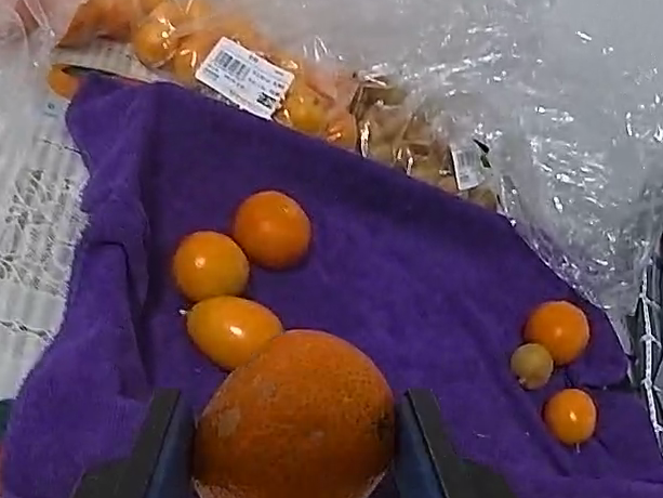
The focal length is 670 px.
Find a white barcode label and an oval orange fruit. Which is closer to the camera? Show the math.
White barcode label: at (239, 74), depth ≈ 43.4 cm
Oval orange fruit: at (209, 264), depth ≈ 29.2 cm
Comparison: 29.2 < 43.4
Closer: oval orange fruit
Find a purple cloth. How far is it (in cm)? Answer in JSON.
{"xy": [425, 279], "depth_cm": 40.9}
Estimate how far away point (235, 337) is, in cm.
27.6
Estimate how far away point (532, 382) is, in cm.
37.0
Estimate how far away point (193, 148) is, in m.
0.365
